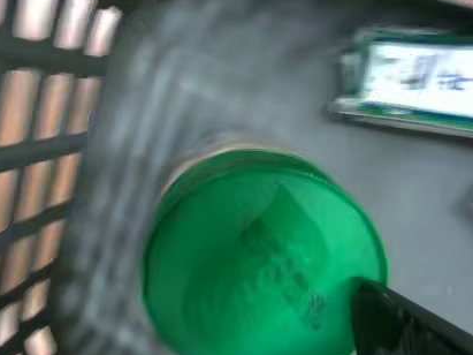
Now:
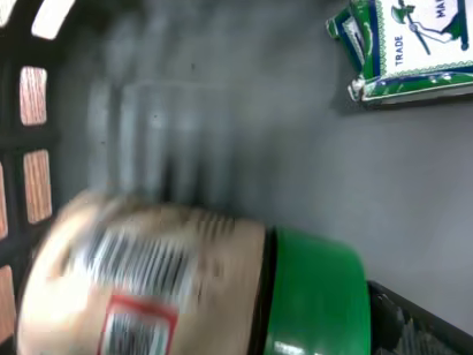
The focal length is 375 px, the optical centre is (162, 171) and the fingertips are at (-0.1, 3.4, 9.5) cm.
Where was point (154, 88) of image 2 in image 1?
[190, 57]
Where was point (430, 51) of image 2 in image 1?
[393, 92]
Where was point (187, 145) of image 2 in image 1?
[204, 110]
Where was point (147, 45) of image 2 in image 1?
[196, 21]
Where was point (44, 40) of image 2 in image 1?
out of view
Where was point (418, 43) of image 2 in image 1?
[387, 84]
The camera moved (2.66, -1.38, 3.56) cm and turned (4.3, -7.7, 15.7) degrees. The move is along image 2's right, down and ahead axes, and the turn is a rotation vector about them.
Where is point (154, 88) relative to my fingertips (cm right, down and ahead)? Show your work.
Match in image 1: (190, 57)
Lens distortion: small
Without the rotation = (190, 57) rotated by (-4.3, 7.7, -15.7) degrees = (212, 75)
Shift in x = 212 - 154 = 58 px
Pixels from centre = 212 - 162 = 50 px
Depth = (focal length * move right - pixels from centre * move ahead) / shift = (375 * 2.66 - 50 * 3.56) / 58 = (997.5 - 178) / 58 = 819.5 / 58 = 14.1 cm
Right of the camera = (x - centre x) * depth / focal length = (154 - 162) * 14.1 / 375 = -0.3 cm
Down from the camera = (y - centre y) * depth / focal length = (88 - 171) * 14.1 / 375 = -3.1 cm
From the fingertips = (right, down, depth) - fingertips = (-0.3, -3.1, 14.1) - (-0.1, 3.4, 9.5) = (-0.2, -6.5, 4.6) cm
Between the fingers? no
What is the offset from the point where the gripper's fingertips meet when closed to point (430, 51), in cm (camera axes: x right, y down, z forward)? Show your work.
Match in image 1: (393, 92)
Lens distortion: small
Without the rotation = (393, 92) rotated by (-4.3, 7.7, -15.7) degrees = (433, 44)
Shift in y = 44 - 51 = -7 px, too small to triangulate
Depth by eye: about 9.1 cm
Right of the camera = (x - centre x) * depth / focal length = (430 - 162) * 9.1 / 375 = 6.5 cm
Down from the camera = (y - centre y) * depth / focal length = (51 - 171) * 9.1 / 375 = -2.9 cm
From the fingertips = (right, down, depth) - fingertips = (6.5, -2.9, 9.1) - (-0.1, 3.4, 9.5) = (6.6, -6.3, -0.4) cm
Between the fingers? no
